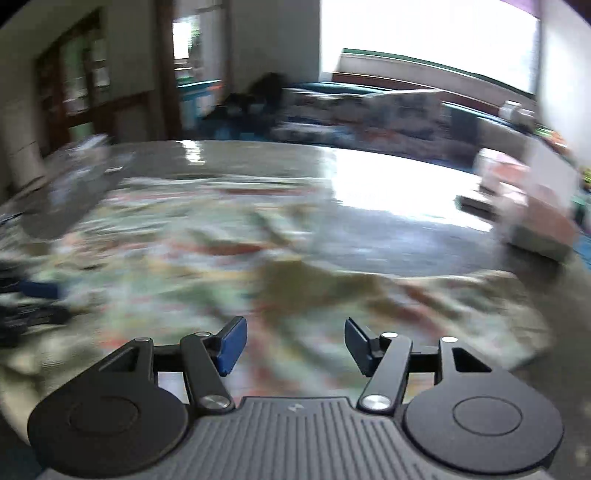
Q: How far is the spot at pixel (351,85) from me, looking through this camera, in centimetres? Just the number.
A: 171.7
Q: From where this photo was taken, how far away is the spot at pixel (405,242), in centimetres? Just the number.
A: 27.7
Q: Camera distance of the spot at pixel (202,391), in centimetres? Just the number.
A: 6.0
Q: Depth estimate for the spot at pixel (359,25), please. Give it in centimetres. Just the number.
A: 190.8
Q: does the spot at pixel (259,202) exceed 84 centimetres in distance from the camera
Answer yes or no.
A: no
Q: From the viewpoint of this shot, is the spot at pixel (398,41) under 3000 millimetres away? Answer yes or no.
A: yes
